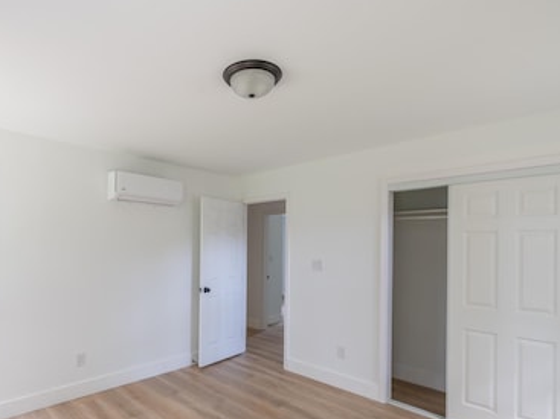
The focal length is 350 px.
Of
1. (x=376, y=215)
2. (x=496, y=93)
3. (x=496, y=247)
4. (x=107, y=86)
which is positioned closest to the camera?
(x=107, y=86)

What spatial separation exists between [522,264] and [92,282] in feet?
11.6

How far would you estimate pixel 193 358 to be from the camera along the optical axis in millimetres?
3841

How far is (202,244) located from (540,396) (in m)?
3.16

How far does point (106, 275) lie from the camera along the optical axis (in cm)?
314

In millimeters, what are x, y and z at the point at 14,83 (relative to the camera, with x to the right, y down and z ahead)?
(-1572, -737, 1911)

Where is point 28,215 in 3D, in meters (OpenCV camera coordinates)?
(-2.16, 0.05, 2.67)

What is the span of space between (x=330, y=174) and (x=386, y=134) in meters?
0.78

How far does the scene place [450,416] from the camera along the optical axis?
9.45 ft

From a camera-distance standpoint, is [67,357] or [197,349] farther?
[197,349]

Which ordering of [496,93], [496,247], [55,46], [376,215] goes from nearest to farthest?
[55,46] < [496,93] < [496,247] < [376,215]

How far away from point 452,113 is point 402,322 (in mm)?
2247

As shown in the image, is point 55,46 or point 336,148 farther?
point 336,148

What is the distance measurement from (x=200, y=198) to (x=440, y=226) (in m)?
2.55

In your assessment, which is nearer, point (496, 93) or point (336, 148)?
point (496, 93)

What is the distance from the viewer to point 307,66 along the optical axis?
1.95 metres

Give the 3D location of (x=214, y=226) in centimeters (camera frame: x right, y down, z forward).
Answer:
(-84, 22, 411)

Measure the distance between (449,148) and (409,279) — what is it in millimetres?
1473

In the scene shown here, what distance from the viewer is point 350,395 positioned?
327cm

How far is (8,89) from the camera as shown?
1.98 meters

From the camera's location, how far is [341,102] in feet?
8.01

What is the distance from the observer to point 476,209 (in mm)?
2997

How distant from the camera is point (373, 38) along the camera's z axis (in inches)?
68.8
